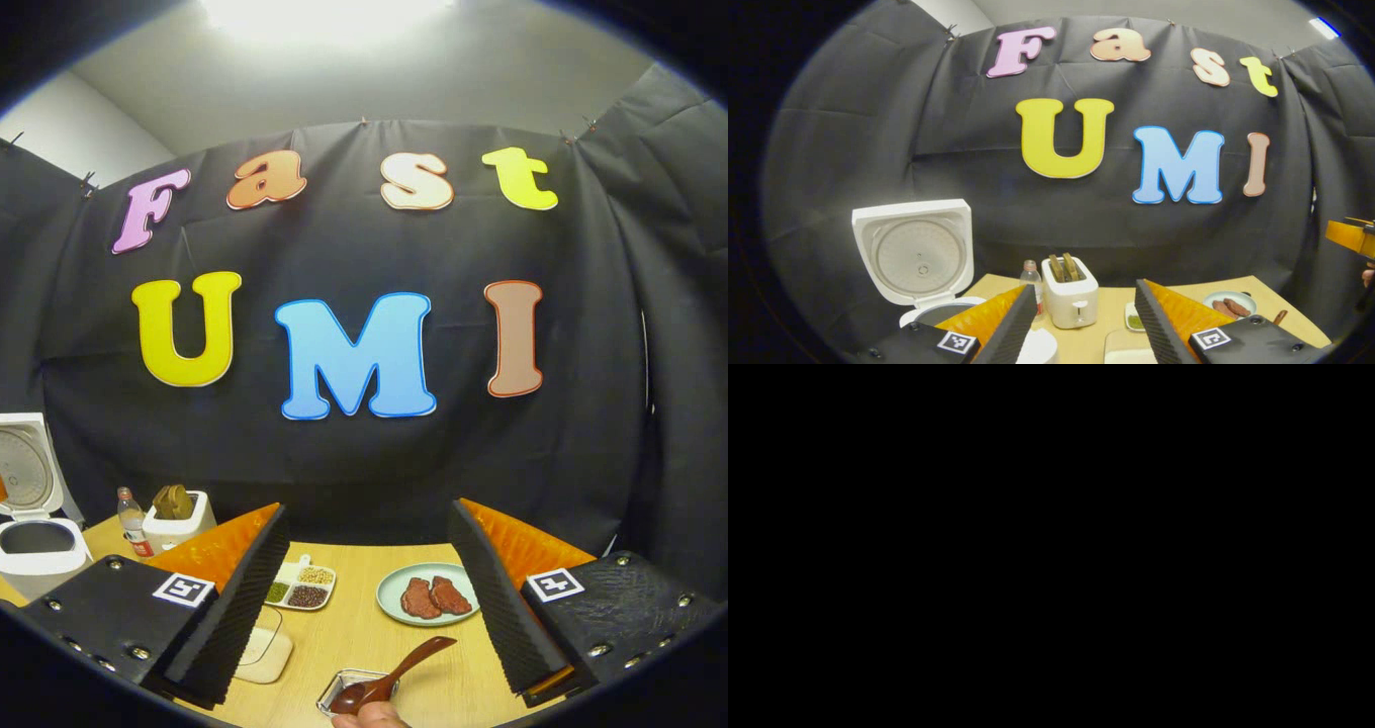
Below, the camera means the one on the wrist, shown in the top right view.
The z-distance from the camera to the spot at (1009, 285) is 79 centimeters.
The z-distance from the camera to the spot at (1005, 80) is 81 centimeters.
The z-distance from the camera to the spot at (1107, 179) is 75 centimeters.
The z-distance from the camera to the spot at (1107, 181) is 75 centimeters.
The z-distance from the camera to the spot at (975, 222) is 85 centimeters.
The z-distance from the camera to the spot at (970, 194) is 84 centimeters.
